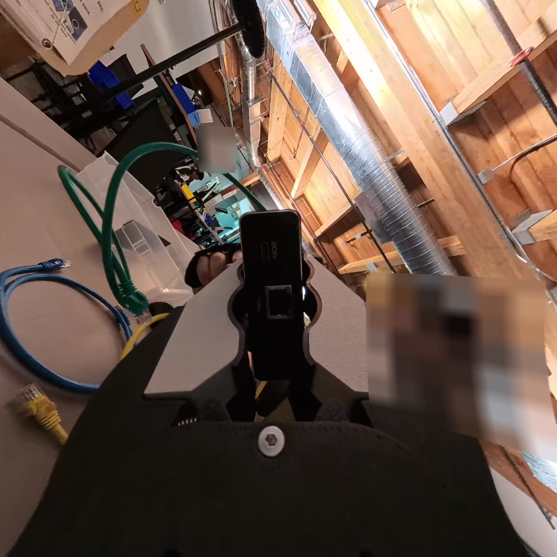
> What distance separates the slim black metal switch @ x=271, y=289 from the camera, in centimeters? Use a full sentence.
The camera is separated from the slim black metal switch @ x=271, y=289 by 10.7 cm.
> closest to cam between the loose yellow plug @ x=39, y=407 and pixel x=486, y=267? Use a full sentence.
Looking at the loose yellow plug @ x=39, y=407 and pixel x=486, y=267, what sits nearer the lens is the loose yellow plug @ x=39, y=407.
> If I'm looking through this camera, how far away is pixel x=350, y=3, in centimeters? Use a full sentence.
The range from the camera to pixel x=350, y=3 is 209.9 cm.
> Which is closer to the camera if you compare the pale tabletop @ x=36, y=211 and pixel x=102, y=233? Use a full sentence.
Out of the pale tabletop @ x=36, y=211 and pixel x=102, y=233, closest to the camera is pixel x=102, y=233.
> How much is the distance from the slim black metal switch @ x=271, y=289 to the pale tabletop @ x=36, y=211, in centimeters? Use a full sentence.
The slim black metal switch @ x=271, y=289 and the pale tabletop @ x=36, y=211 are 42.6 cm apart.
